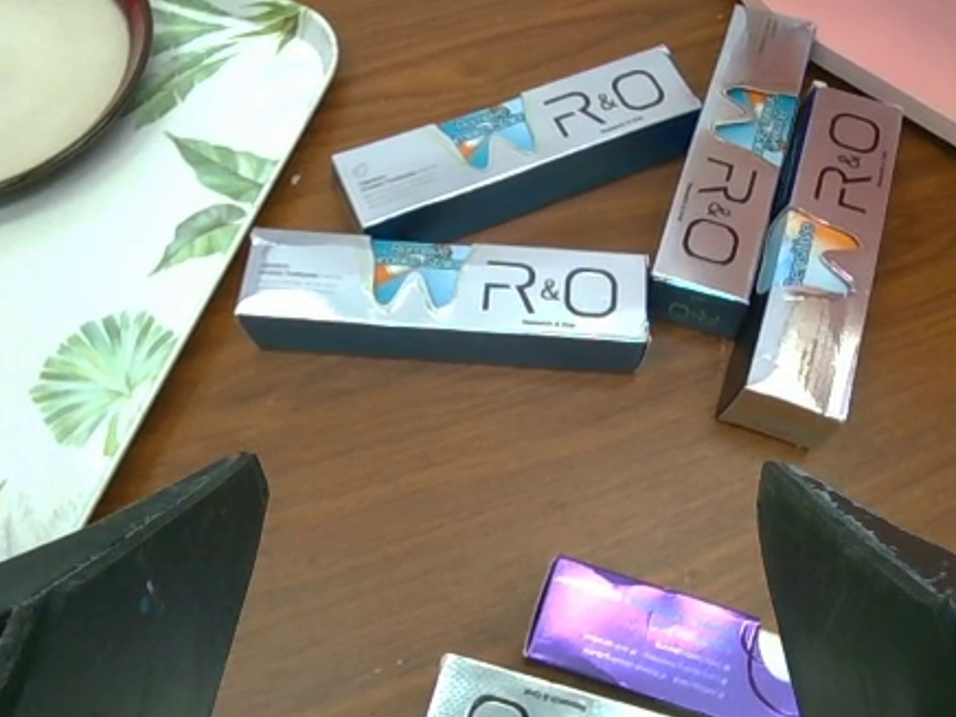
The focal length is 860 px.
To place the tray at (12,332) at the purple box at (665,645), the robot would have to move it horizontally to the right in the image.
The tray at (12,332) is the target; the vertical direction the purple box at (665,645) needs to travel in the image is up.
